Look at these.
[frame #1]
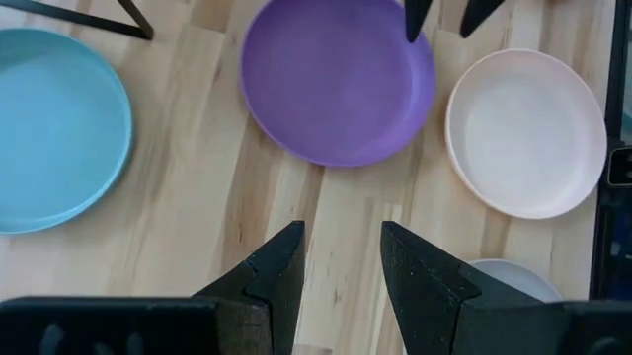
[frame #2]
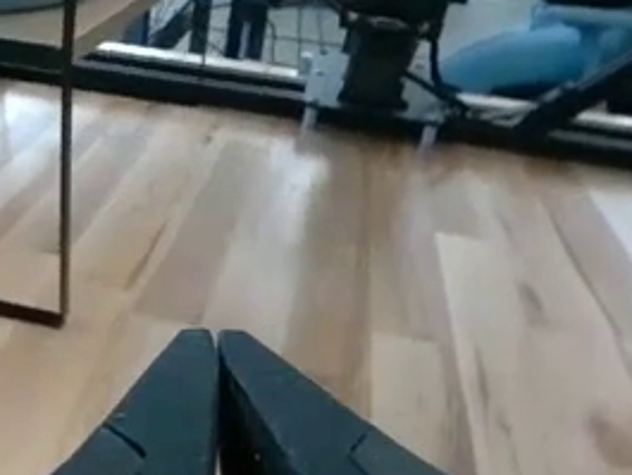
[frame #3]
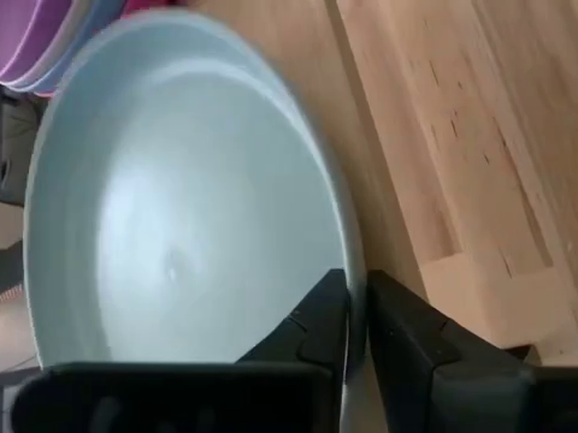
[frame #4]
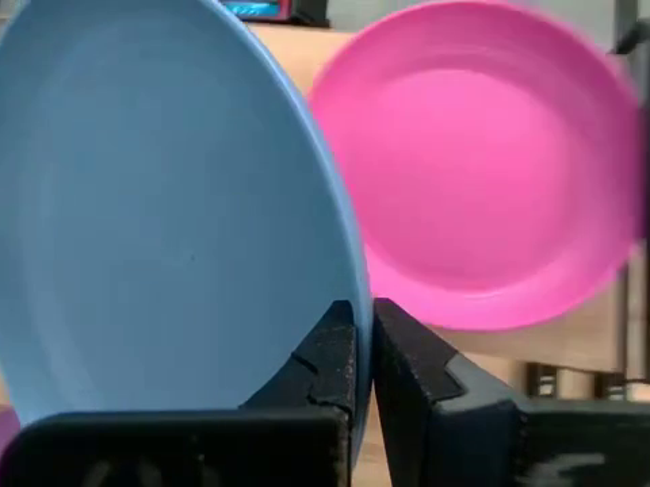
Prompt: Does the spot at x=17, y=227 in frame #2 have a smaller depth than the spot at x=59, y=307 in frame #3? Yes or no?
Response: No.

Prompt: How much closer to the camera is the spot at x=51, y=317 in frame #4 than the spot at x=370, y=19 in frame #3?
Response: 4.5 in.

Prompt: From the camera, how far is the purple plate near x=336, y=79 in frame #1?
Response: 13.3 in.

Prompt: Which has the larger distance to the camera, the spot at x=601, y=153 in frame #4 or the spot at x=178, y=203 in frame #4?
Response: The spot at x=601, y=153 in frame #4.

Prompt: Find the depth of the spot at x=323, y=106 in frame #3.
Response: 5.4 in.

